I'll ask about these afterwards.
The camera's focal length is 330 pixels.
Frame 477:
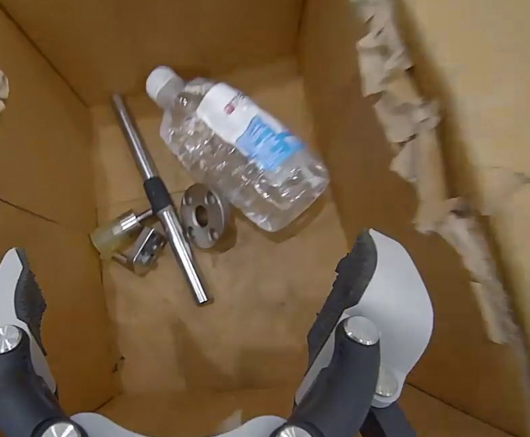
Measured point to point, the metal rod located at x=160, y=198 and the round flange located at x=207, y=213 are 45 mm apart.
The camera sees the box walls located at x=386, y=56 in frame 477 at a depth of 173 mm.
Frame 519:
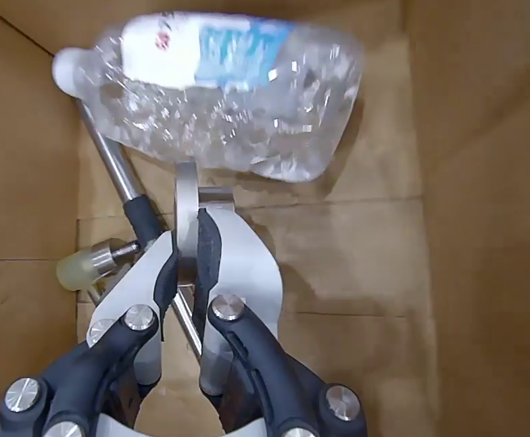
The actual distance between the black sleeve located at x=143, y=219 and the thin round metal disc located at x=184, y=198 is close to 87 mm.
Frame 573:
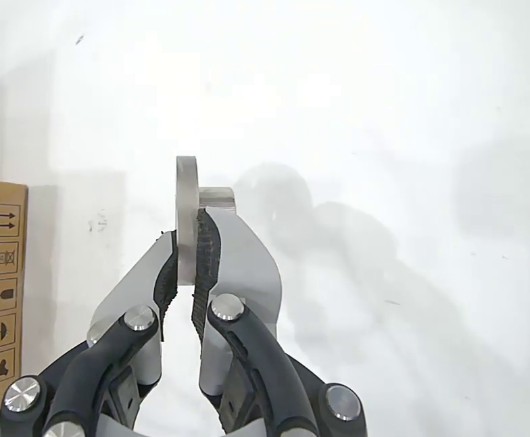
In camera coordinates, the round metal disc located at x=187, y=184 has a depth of 119 mm.
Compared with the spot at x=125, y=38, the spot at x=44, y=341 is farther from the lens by 44 mm.
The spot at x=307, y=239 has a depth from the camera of 175 mm.
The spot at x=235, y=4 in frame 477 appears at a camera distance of 255 mm.
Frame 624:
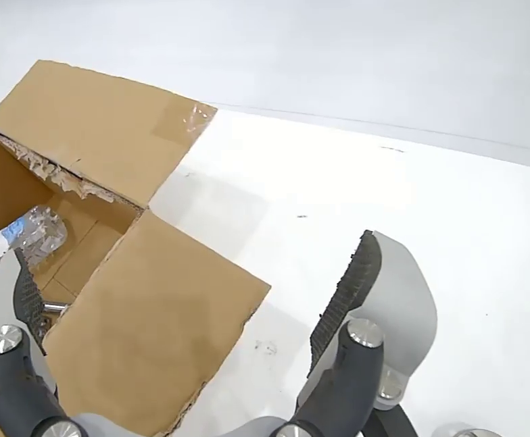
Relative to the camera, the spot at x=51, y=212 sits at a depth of 443 mm.
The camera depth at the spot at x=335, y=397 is 70 mm.
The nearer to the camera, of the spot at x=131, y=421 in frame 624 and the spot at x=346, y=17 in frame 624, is the spot at x=131, y=421 in frame 624.
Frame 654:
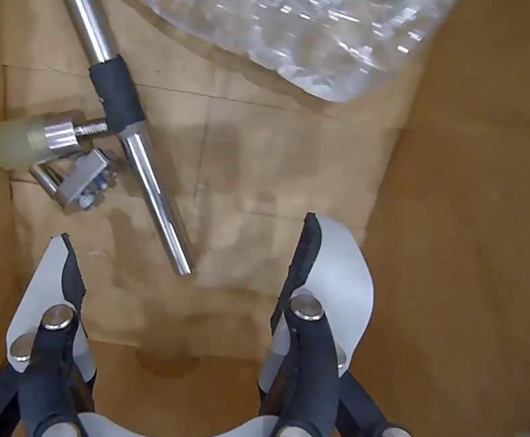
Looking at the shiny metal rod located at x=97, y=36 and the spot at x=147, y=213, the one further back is the spot at x=147, y=213.
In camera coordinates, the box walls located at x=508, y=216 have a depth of 142 mm.
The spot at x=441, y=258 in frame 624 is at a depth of 389 mm.
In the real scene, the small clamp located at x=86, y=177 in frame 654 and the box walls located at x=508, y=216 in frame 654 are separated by 187 mm, point to point.
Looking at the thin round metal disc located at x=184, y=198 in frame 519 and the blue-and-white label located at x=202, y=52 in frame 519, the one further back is the blue-and-white label.
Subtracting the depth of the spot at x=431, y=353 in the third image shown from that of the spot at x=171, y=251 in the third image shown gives -41 mm.
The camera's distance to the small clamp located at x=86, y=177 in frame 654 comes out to 156 mm.
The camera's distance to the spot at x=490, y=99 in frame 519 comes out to 123 mm.
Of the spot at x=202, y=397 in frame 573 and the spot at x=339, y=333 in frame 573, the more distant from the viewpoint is the spot at x=202, y=397 in frame 573.
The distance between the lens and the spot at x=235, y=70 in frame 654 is 170 mm.
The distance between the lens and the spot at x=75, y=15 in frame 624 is 2208 mm.
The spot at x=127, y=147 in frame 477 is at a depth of 307 mm.
